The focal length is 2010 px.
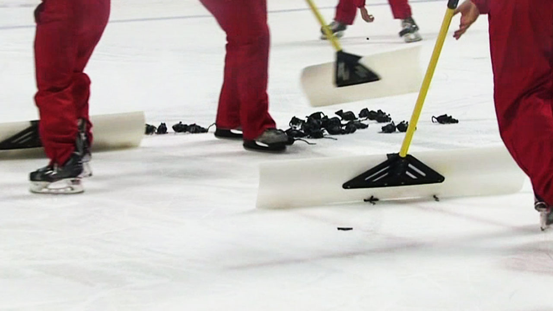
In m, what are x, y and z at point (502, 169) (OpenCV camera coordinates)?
(0.64, 0.04, 5.71)

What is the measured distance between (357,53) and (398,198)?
532 centimetres

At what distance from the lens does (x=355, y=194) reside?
5582 millimetres

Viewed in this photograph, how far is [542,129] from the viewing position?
15.2 ft

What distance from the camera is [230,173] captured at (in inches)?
254

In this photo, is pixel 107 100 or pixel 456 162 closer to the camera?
pixel 456 162

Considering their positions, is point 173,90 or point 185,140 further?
point 173,90

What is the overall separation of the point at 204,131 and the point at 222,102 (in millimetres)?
360

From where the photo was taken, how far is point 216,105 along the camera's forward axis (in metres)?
8.66

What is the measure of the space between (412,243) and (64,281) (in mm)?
927

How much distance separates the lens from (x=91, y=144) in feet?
22.9

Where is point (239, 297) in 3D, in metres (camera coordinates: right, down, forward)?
(-0.08, 0.29, 4.15)

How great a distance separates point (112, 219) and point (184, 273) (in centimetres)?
97

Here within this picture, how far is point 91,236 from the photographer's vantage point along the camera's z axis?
5.09 m

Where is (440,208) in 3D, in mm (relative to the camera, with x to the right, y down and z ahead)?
(445, 144, 5453)

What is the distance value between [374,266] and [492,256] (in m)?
0.30

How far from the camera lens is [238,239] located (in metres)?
5.01

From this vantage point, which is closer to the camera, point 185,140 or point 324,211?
point 324,211

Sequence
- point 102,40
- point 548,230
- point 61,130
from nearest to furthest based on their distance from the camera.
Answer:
point 548,230, point 61,130, point 102,40

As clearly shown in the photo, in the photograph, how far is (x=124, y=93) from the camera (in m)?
9.22

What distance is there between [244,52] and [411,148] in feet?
2.19

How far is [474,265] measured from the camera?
4.51 m

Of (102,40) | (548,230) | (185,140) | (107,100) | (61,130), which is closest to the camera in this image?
(548,230)
